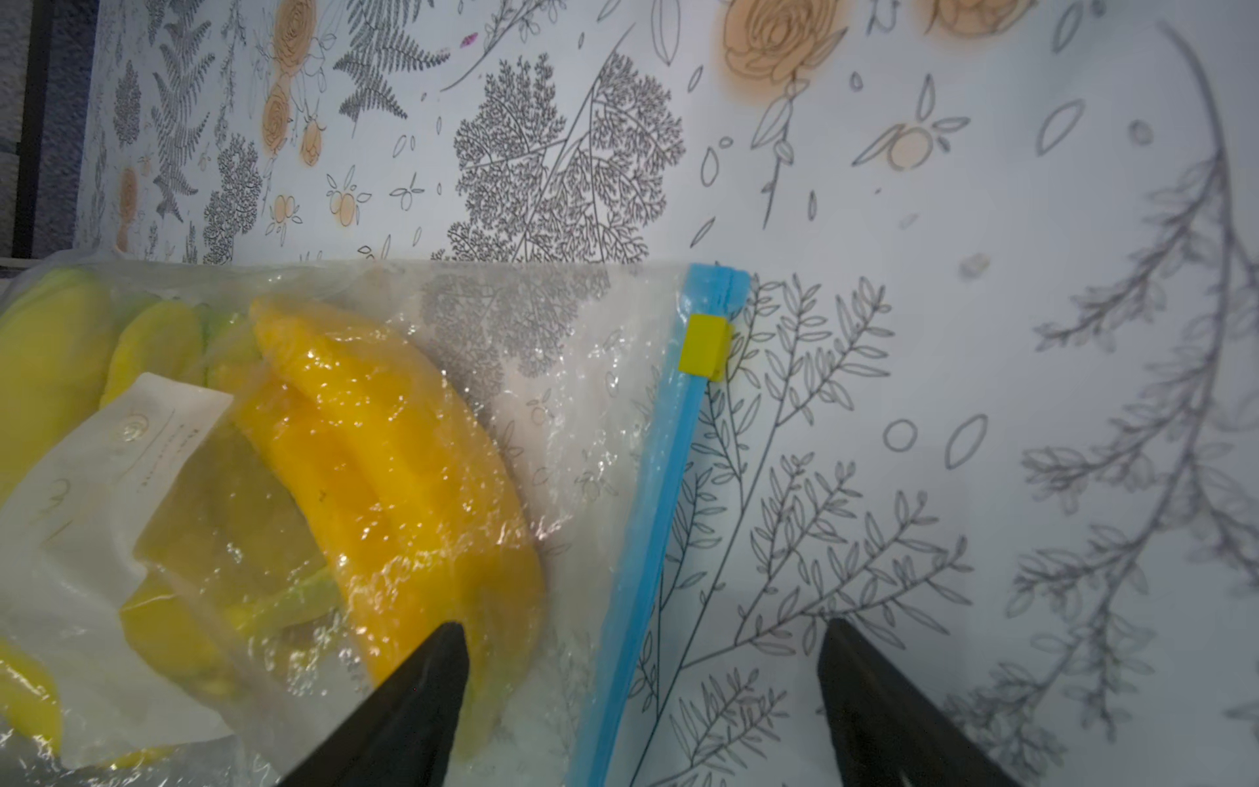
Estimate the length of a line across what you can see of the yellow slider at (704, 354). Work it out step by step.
Physical span ≈ 1.4 cm
Edge pixels: (700, 376), (713, 316)
Span in the image = √((713 − 700)² + (376 − 316)²) = 61 px
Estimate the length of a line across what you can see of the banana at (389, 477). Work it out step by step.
Physical span ≈ 14.0 cm
Edge pixels: (296, 303), (506, 695)
Span in the image = √((506 − 296)² + (695 − 303)²) = 445 px
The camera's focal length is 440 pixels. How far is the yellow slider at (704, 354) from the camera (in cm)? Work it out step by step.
Depth = focal length × physical span / span in the image = 440 × 1.4 / 61 = 10.1 cm
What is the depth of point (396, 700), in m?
0.071
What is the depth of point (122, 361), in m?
0.172
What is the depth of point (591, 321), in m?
0.131
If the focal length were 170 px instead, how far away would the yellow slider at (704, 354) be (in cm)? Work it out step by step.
Depth = focal length × physical span / span in the image = 170 × 1.4 / 61 = 3.9 cm
